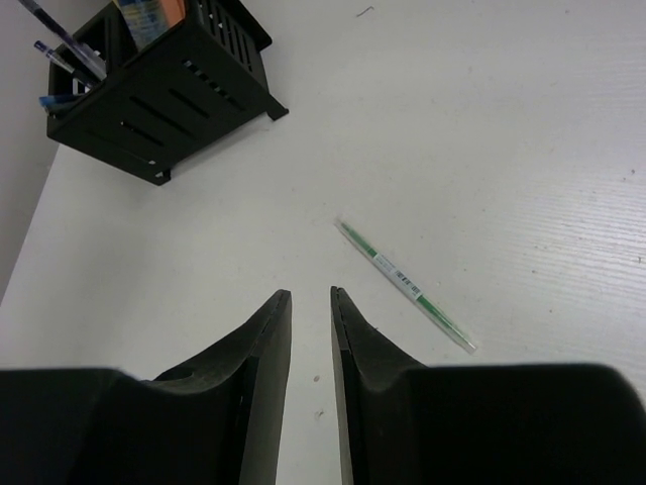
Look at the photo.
What distance is the box located at (162, 101) from the camera at? Tell me briefly.
Answer:
About 36 centimetres.
Should the TCP slide left or right to align with the box located at (162, 101)? Tell me briefly.
Answer:
Left, no doubt.
